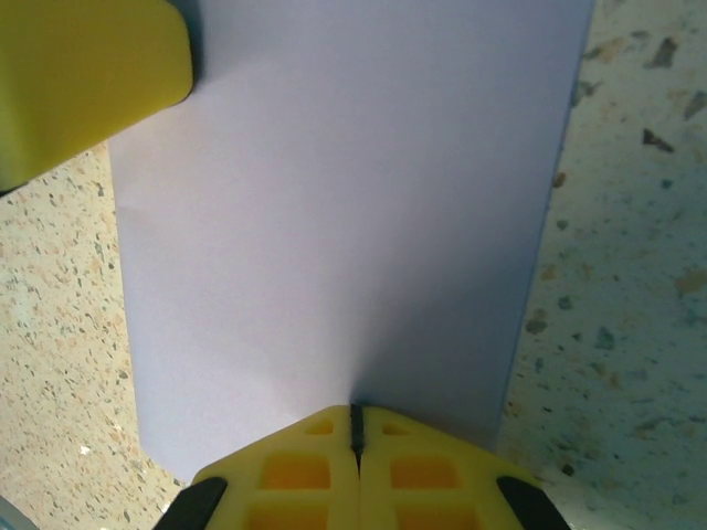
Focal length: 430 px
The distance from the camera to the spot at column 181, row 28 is 77 mm.
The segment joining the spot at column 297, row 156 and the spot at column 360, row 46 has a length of 22 mm.
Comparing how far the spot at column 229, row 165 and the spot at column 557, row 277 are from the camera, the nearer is the spot at column 557, row 277.
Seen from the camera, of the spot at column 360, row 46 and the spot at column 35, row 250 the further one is the spot at column 35, row 250.
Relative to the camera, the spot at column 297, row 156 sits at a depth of 80 mm.
